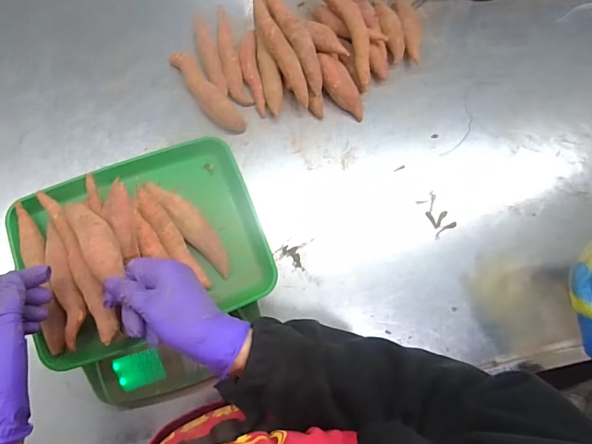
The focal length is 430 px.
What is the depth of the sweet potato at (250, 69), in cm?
69.3
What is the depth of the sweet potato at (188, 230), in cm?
52.1
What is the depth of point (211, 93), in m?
0.66
